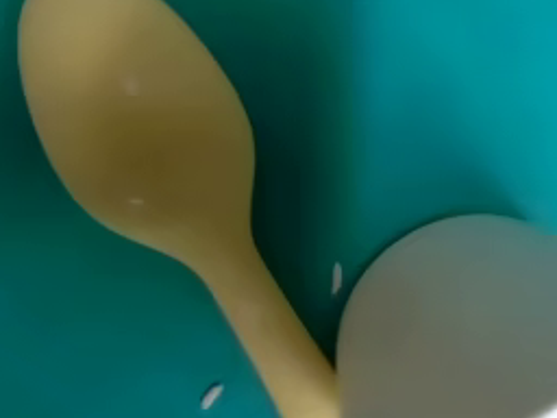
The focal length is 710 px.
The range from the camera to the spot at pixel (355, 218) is 0.15 metres.
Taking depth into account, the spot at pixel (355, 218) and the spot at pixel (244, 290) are 0.03 metres apart.
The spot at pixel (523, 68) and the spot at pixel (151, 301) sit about 0.09 metres from each other.
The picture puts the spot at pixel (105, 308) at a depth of 0.15 metres.
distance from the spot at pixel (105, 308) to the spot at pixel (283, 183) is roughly 0.04 metres
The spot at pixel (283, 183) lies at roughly 0.14 metres from the camera.
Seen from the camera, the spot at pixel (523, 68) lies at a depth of 0.14 metres.
